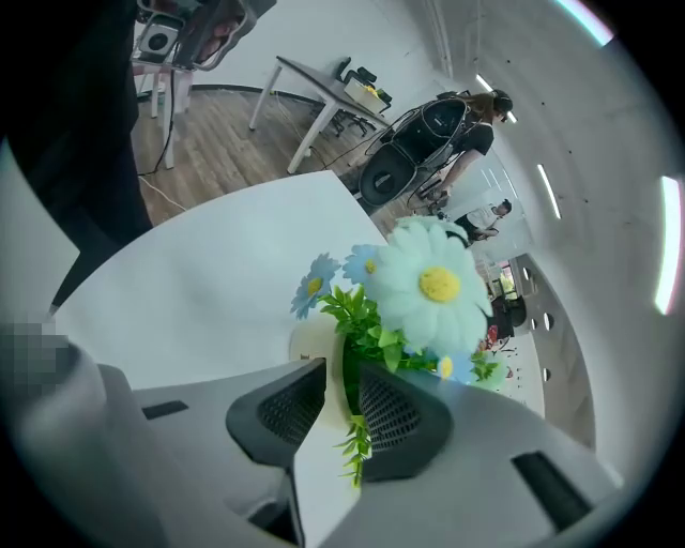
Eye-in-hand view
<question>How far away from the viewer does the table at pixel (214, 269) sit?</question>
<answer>14.9 centimetres.</answer>
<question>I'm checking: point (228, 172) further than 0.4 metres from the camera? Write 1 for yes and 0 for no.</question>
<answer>1</answer>
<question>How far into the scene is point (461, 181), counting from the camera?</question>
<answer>323.9 centimetres.</answer>
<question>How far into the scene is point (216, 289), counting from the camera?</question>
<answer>14.6 centimetres.</answer>
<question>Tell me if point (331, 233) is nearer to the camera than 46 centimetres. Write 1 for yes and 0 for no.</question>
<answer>1</answer>
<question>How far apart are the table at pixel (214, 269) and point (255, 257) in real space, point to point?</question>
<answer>4.9 centimetres.</answer>
